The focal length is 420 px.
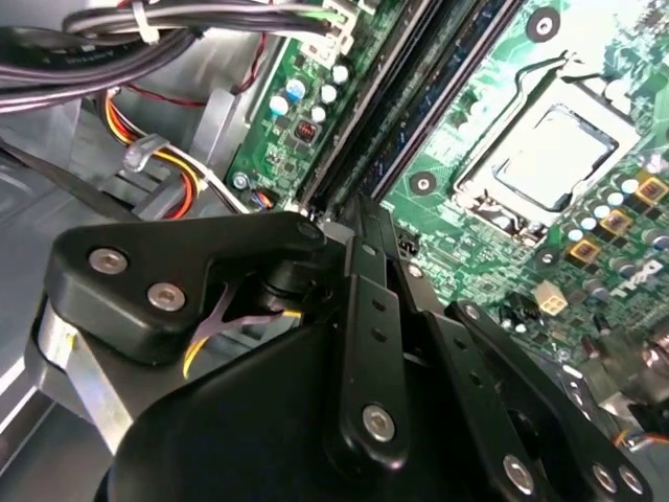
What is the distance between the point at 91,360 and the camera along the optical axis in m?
0.070

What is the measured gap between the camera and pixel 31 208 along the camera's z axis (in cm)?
13.4

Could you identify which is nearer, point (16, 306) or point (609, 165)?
point (16, 306)

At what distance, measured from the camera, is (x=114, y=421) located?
0.067 metres

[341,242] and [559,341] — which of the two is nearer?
[341,242]

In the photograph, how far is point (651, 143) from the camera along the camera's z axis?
0.171 meters

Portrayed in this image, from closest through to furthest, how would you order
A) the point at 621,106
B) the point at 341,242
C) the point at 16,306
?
1. the point at 16,306
2. the point at 341,242
3. the point at 621,106

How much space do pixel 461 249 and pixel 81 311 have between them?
17.6 centimetres

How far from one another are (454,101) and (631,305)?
0.492 ft

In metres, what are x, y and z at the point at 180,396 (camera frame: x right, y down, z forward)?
(-0.023, 0.023, 0.062)

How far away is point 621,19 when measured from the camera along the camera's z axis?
0.487 ft

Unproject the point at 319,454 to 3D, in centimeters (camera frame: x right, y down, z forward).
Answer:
(-0.2, 3.2, 6.3)

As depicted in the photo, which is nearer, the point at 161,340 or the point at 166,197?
the point at 161,340

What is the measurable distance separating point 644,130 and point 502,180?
0.059 m

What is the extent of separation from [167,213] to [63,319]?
10.8 cm

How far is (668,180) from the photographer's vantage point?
0.586ft

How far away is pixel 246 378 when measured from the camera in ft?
0.229

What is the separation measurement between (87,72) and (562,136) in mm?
172

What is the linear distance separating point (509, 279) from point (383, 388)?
0.167 metres

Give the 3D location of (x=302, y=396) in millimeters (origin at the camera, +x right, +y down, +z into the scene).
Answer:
(-5, 26, 71)

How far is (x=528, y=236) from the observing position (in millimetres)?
197

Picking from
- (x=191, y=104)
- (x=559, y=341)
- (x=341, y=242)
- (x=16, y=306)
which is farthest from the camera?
(x=559, y=341)

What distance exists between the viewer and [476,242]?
205 mm
